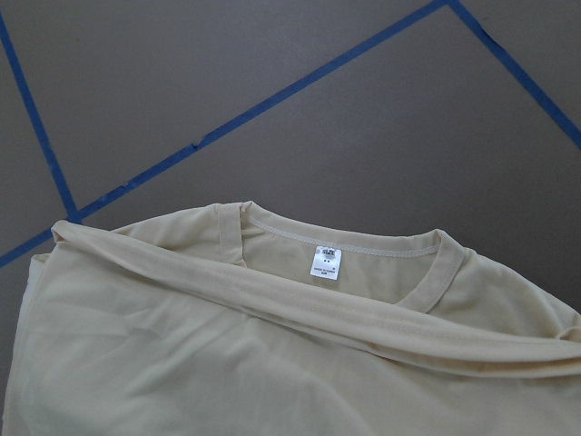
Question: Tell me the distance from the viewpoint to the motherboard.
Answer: Not in view

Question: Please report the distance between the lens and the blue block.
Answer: No blue block visible

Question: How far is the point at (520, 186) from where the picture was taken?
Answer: Approx. 321mm

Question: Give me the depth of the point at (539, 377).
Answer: Approx. 278mm

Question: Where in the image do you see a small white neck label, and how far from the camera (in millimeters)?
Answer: (327, 262), 329mm

